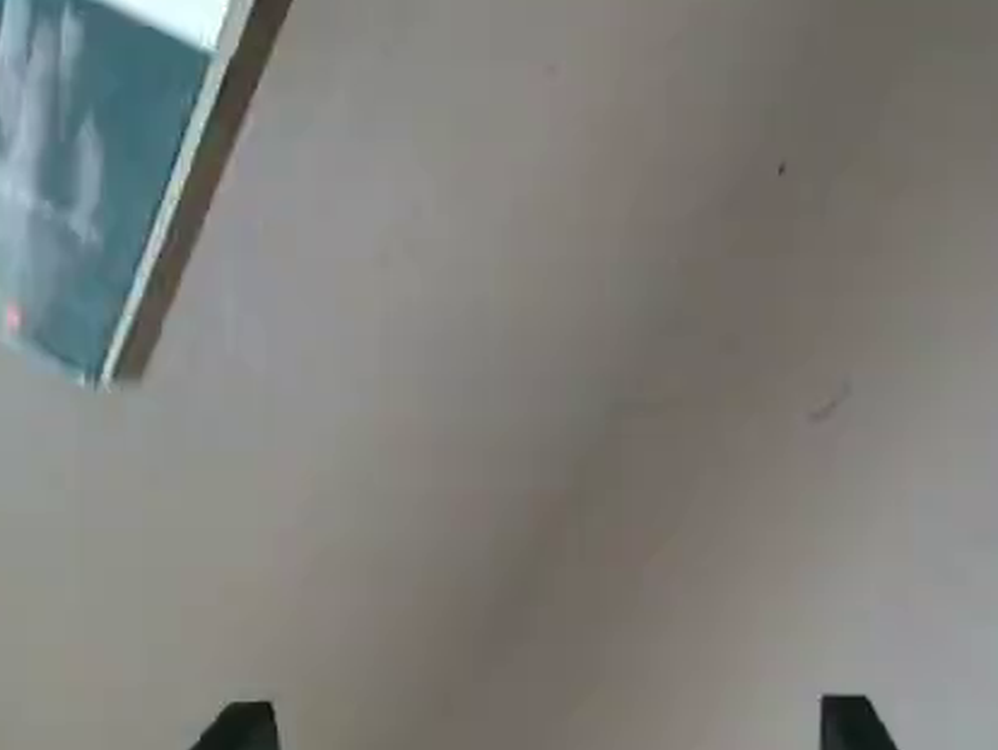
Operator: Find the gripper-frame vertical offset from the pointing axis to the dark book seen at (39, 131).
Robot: The gripper should go 5.3 inches up.
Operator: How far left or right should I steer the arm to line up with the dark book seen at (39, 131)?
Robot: Estimate: 9.7 inches to the left.
